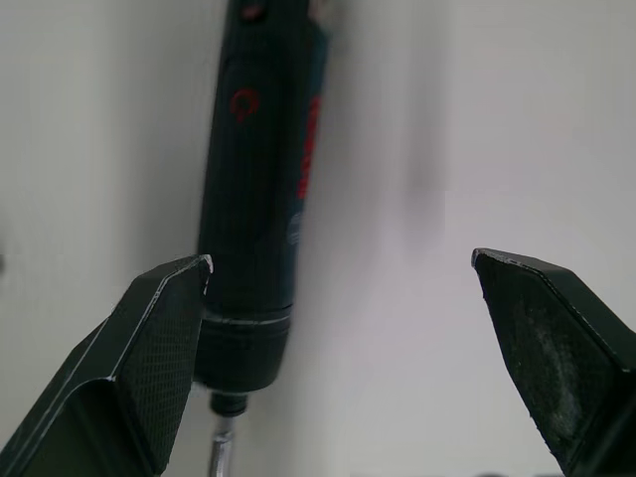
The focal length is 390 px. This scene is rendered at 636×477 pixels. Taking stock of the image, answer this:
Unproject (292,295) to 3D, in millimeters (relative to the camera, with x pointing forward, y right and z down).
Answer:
(148, -9, 22)

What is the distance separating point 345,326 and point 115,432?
0.11 m

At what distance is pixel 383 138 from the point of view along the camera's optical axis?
16.2cm

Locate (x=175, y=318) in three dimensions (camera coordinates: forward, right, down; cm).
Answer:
(7.7, -2.8, 1.6)

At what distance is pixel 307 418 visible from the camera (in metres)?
0.17

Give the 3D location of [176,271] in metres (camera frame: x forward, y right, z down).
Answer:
(0.080, -0.029, 0.007)

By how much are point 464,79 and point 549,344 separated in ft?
0.40

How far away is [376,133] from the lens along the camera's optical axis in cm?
16.2

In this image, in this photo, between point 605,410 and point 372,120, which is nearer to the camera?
point 605,410

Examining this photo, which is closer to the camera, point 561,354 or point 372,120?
point 561,354

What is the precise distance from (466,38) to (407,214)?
0.242ft

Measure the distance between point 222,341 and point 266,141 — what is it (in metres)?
0.07

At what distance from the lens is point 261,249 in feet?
0.45

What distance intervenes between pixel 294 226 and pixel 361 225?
3.4 cm

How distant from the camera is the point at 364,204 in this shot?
6.48 inches

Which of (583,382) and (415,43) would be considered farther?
(415,43)

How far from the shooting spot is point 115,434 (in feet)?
0.20

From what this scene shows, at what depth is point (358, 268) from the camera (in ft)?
0.54

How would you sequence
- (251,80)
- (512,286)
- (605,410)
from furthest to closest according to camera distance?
(251,80) > (512,286) > (605,410)

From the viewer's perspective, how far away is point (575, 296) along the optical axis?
0.225ft

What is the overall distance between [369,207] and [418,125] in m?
0.04

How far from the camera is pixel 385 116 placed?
0.16 meters

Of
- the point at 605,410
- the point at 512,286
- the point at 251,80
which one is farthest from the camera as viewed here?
the point at 251,80
